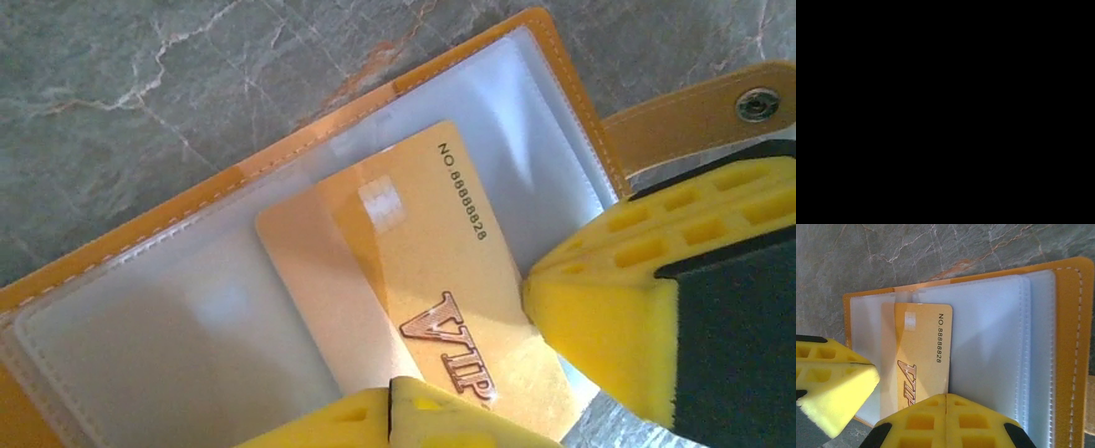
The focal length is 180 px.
Is the card holder at (1076, 340) less than 5 in from the gripper's fingertips?
yep
